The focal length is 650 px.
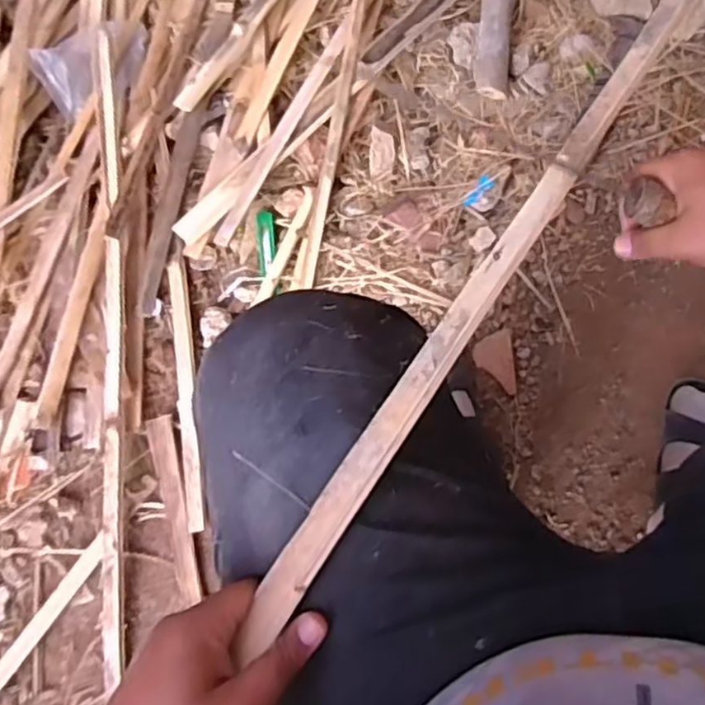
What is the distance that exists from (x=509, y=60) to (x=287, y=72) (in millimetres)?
314

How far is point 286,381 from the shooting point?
1.468 ft

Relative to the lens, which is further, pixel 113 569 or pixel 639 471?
pixel 113 569

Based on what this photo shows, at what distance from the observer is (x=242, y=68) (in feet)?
3.073

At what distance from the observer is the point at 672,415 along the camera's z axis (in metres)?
0.731

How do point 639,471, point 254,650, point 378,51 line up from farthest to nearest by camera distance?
1. point 378,51
2. point 639,471
3. point 254,650

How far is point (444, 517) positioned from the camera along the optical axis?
0.450 meters

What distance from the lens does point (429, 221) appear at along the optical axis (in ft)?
2.765

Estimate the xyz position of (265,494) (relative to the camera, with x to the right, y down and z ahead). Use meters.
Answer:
(-0.043, 0.080, 0.446)

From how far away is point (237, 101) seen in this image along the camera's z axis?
93.6 centimetres

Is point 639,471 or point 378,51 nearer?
point 639,471

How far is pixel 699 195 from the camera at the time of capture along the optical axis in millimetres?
361

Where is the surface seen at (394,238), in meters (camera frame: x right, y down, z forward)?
(0.064, -0.158, 0.879)

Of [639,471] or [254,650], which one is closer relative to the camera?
[254,650]

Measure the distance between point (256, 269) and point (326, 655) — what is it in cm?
58.6

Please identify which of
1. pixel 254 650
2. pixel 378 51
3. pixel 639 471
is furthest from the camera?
pixel 378 51

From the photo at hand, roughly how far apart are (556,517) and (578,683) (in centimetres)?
46.4

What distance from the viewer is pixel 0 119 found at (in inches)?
38.00

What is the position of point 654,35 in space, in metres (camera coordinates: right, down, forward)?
(0.213, -0.225, 0.398)

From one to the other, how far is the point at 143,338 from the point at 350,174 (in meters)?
0.337

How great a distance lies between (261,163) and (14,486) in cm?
49.4

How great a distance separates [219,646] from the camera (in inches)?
16.94

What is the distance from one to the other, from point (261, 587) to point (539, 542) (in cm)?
18.4
